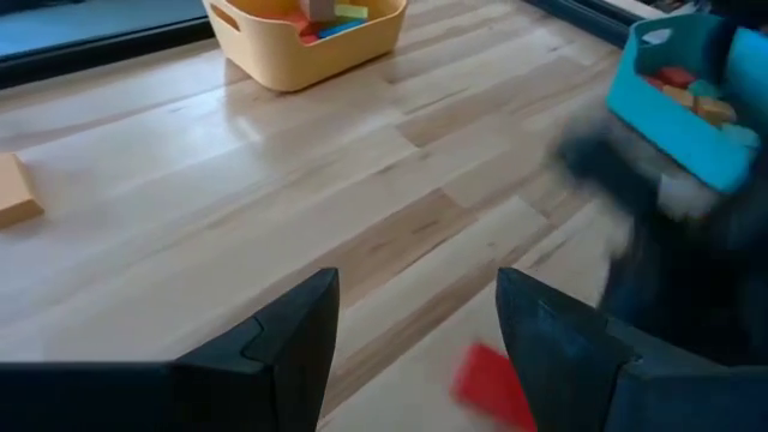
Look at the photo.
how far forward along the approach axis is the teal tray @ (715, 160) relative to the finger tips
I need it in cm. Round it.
24

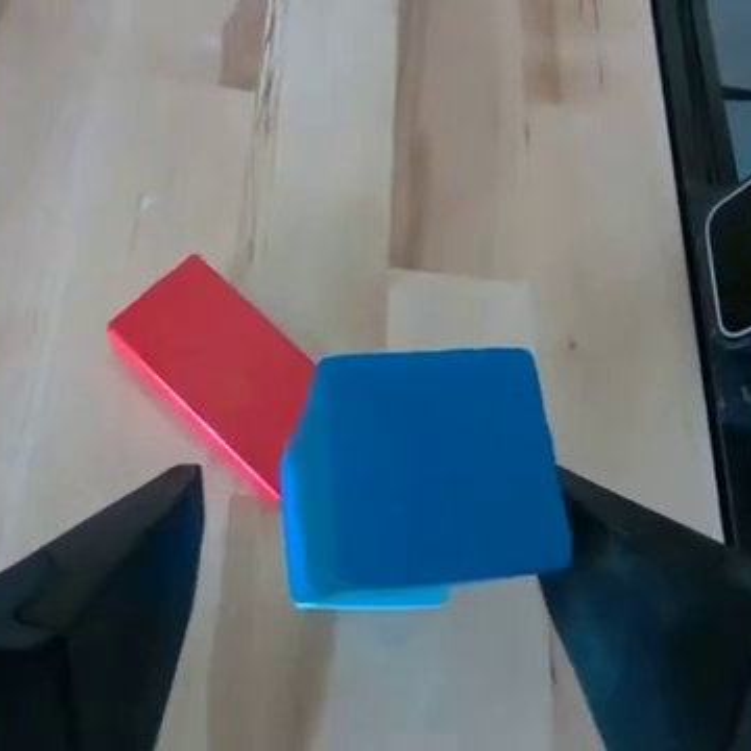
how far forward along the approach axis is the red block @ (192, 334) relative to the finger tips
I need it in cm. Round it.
7

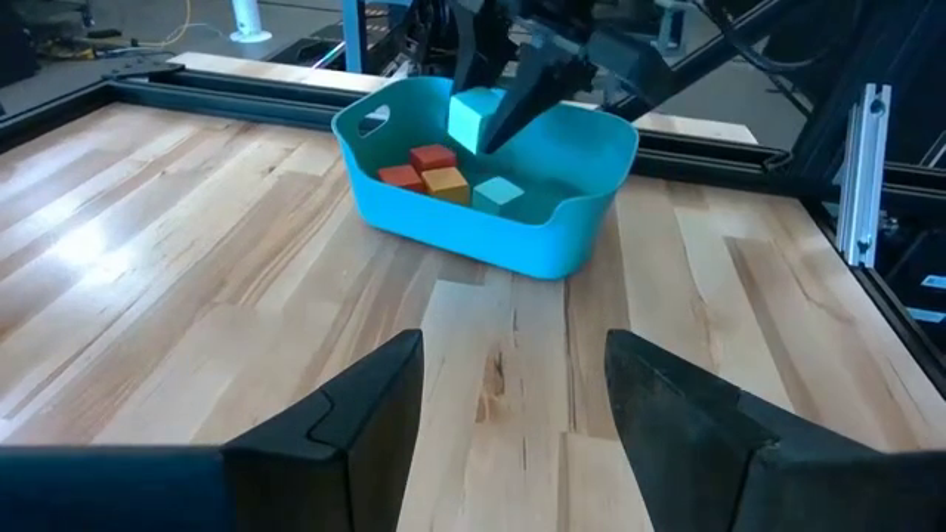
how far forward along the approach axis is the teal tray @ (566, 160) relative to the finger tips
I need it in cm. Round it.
32

